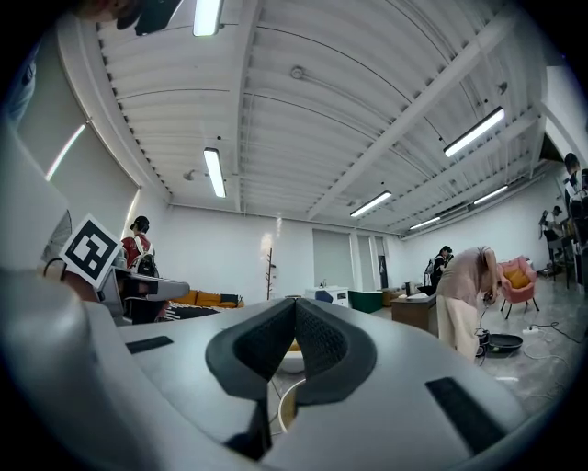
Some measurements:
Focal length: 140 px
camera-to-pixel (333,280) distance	4.12 m.
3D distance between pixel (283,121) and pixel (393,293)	4.90 m.
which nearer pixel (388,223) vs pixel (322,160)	Pixel (322,160).
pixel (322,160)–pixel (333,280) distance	3.41 m.
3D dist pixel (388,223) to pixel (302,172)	4.12 m.
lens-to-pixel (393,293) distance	3.44 m.
